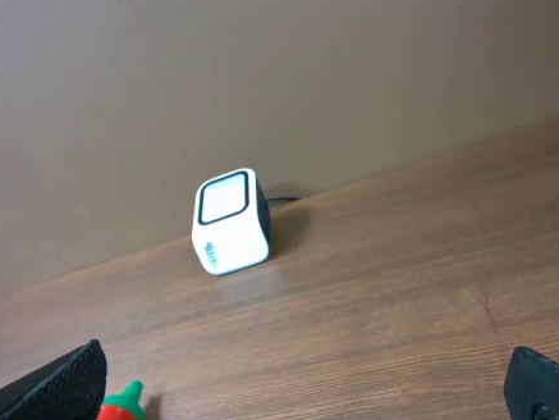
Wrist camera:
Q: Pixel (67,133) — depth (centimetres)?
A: About 63.6 cm
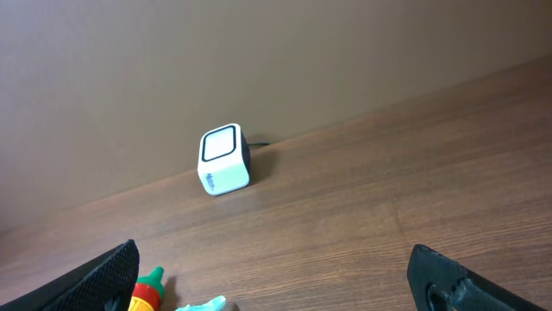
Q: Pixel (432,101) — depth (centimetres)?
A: About 54.1 cm
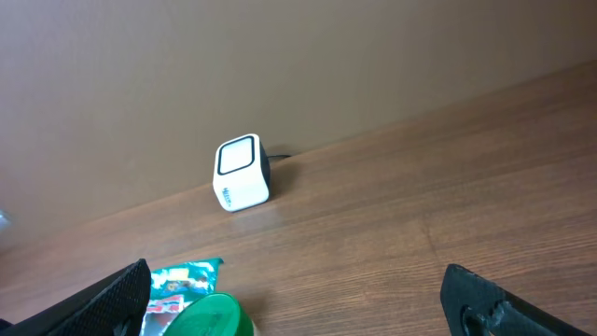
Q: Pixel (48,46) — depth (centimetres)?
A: About 56.1 cm
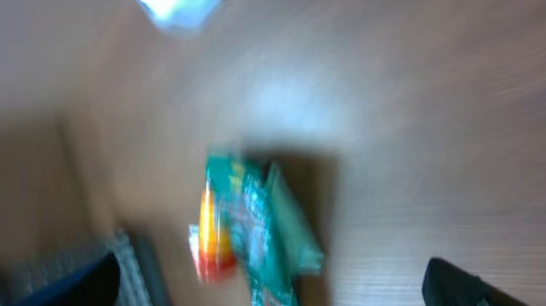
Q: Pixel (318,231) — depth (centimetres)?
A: About 37.6 cm
